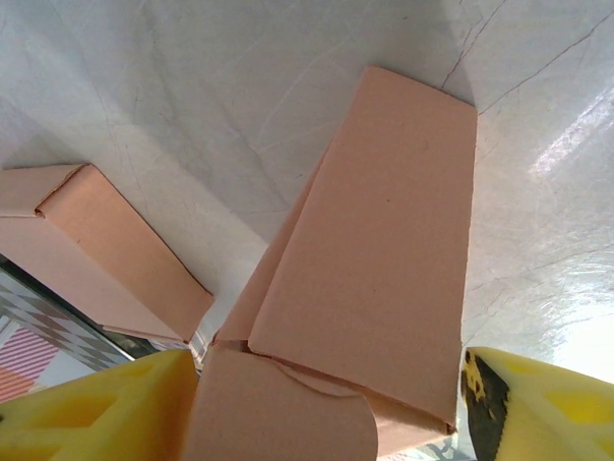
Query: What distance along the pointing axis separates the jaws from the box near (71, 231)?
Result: The box near (71, 231) is 13.2 centimeters ahead.
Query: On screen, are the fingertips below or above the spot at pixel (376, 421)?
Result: In the picture, the fingertips are above the spot at pixel (376, 421).
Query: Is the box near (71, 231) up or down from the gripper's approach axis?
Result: The gripper should go down.
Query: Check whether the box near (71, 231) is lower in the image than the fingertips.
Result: No.
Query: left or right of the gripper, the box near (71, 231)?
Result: Going by the photo, left.
